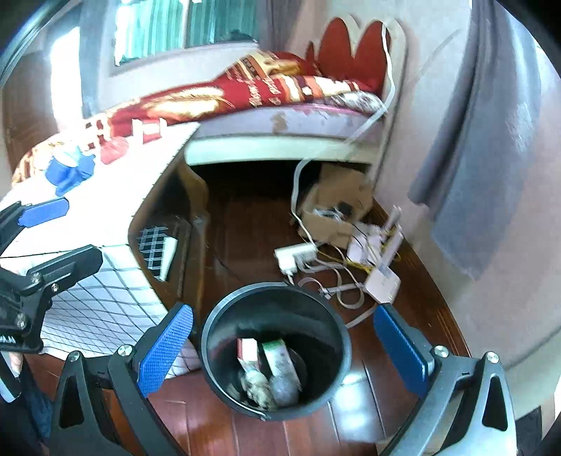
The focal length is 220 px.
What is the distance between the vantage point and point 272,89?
1.926 ft

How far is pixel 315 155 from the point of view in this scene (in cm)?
78.6

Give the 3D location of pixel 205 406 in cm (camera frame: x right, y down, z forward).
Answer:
(-18.8, 40.3, 38.8)

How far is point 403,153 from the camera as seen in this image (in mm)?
703

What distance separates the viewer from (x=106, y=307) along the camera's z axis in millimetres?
257

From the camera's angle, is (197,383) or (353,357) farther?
(353,357)

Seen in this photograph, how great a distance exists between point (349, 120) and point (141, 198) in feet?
2.442

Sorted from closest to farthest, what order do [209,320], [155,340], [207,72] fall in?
[155,340] → [209,320] → [207,72]

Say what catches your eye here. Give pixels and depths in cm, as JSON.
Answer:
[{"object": "wood floor", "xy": [245, 228], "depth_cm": 87.0}, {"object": "bin", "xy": [276, 354], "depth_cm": 47.2}]

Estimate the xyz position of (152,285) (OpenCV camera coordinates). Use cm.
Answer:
(-17.3, 5.8, 24.4)

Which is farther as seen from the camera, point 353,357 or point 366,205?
point 366,205

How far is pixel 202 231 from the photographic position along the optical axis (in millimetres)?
712

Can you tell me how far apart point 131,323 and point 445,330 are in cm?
85.2

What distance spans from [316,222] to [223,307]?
51.4 cm

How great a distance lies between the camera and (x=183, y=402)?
15.17 inches

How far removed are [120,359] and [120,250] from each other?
0.587 ft

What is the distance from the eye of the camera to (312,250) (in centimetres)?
70.9

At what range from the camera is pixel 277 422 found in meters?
0.376
